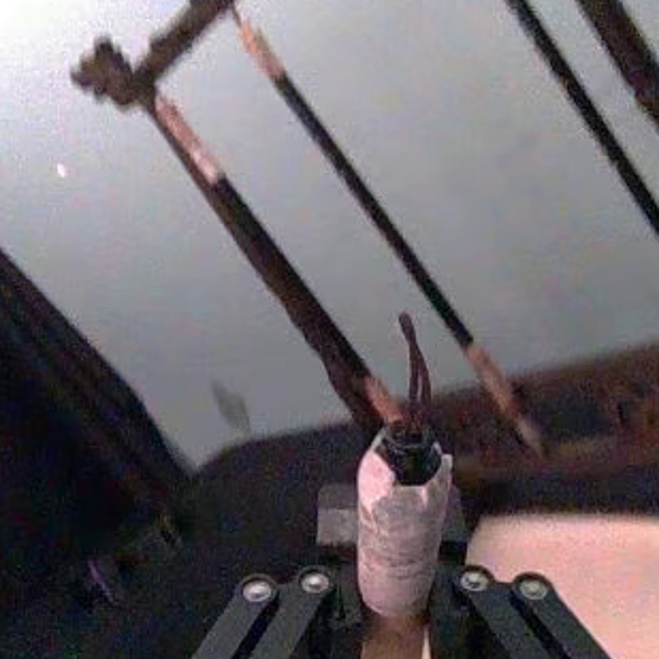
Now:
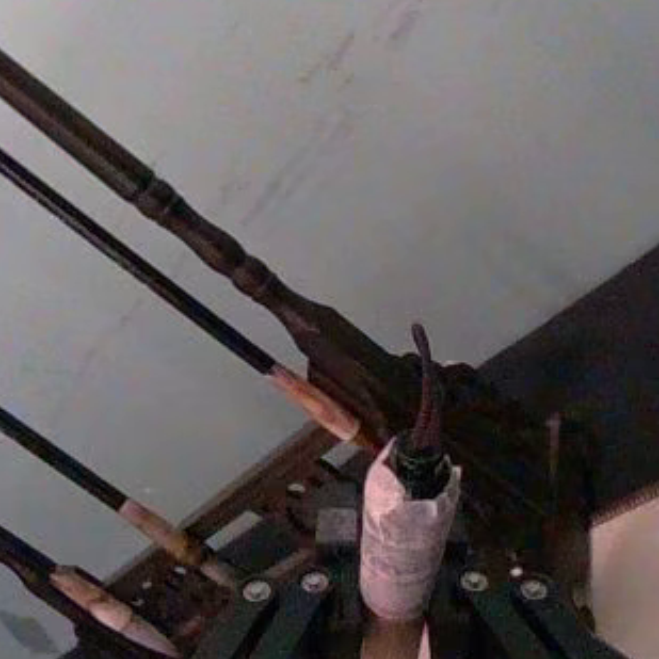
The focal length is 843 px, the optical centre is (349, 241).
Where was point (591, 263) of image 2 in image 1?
out of view
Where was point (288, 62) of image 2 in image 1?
out of view
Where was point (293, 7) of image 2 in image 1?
out of view
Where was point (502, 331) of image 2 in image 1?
out of view
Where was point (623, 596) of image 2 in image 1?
out of view
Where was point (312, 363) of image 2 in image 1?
out of view
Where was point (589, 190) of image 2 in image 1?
out of view
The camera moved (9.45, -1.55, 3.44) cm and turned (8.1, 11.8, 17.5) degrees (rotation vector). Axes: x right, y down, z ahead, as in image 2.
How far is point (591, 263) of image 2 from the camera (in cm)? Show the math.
Same point in image 1: out of view, so can't triangulate
Depth ≈ 43.9 cm
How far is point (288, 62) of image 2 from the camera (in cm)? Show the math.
Same point in image 1: out of view, so can't triangulate
Depth ≈ 41.6 cm
